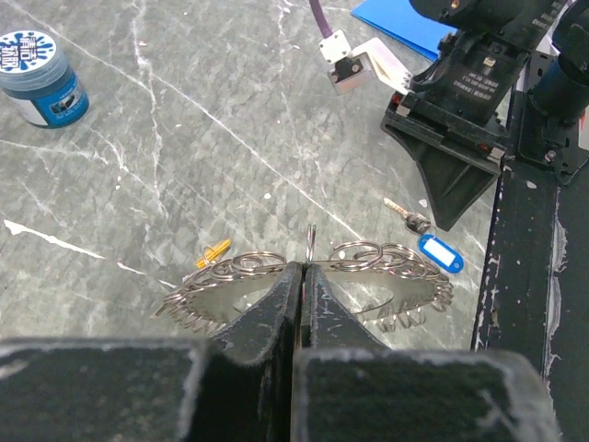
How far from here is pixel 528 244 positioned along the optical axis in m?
0.39

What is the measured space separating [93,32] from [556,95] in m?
0.56

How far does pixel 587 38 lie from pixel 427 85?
0.700 ft

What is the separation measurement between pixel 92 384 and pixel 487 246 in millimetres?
411

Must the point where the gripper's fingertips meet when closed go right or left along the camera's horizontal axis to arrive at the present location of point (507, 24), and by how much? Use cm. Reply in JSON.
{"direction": "right", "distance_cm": 13.0}

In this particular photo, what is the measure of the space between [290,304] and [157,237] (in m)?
0.30

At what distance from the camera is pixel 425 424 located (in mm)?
29

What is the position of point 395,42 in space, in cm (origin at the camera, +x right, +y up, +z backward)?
(13.7, 24.0, -52.7)

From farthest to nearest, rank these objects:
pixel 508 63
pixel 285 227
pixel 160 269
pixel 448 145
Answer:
pixel 285 227 > pixel 160 269 > pixel 448 145 > pixel 508 63

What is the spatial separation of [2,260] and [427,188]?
0.37 metres

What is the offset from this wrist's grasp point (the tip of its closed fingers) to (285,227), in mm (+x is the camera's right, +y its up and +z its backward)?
(-12, 12, -235)

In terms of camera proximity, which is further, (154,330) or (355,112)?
(355,112)

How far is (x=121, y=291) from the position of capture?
1.146 feet

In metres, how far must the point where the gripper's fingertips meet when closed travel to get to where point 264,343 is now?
0.07

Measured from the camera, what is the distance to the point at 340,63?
1.046 feet

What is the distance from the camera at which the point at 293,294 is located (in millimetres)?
109

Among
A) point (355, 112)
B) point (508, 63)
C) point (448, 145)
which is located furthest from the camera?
point (355, 112)

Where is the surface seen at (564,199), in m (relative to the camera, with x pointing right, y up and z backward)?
(0.295, 0.024, -0.410)

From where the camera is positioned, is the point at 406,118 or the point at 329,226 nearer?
the point at 406,118

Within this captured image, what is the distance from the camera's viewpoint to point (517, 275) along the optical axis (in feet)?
1.21

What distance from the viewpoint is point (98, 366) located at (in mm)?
34

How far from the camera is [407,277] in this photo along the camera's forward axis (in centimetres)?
15.7

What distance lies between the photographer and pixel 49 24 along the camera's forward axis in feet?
1.66

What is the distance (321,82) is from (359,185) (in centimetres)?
15.2

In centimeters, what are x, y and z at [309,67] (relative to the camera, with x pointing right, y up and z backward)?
(2.0, 19.0, -49.3)

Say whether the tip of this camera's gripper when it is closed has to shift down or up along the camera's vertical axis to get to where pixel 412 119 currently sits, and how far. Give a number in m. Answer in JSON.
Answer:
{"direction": "up", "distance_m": 0.096}

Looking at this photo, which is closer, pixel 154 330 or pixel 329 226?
pixel 154 330
